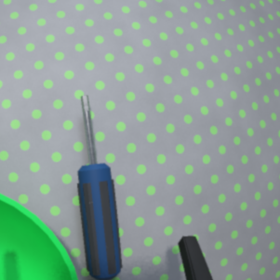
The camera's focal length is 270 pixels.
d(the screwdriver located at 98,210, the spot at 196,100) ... 10.2 cm
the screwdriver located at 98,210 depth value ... 14.5 cm
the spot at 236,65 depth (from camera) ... 20.4 cm
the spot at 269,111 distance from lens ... 20.7 cm
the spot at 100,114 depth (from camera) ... 17.2 cm
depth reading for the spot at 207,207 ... 18.4 cm
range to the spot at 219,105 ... 19.5 cm
